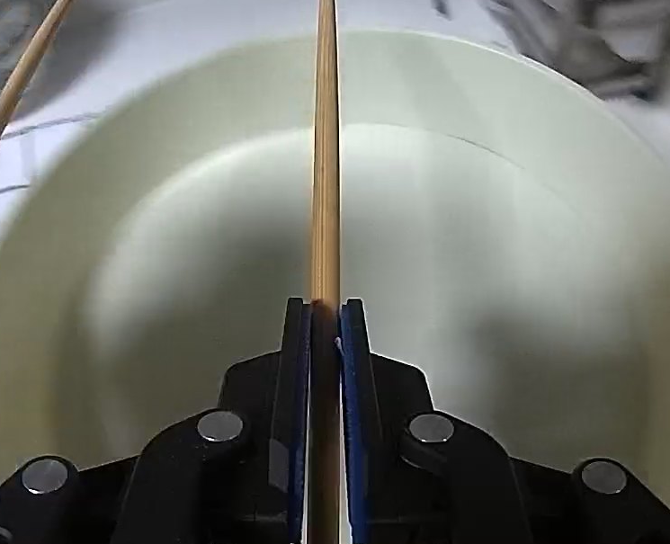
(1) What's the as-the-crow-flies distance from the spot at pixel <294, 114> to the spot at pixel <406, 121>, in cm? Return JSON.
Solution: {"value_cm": 5.8}
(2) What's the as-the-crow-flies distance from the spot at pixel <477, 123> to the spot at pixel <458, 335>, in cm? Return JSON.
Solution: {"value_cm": 10.4}
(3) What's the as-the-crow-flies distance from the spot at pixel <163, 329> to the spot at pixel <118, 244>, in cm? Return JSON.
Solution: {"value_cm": 5.6}
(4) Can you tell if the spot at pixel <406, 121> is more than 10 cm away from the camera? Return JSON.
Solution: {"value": true}
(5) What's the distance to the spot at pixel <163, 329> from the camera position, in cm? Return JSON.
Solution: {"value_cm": 23.8}
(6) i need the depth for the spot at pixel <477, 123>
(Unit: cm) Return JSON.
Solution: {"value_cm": 25.4}
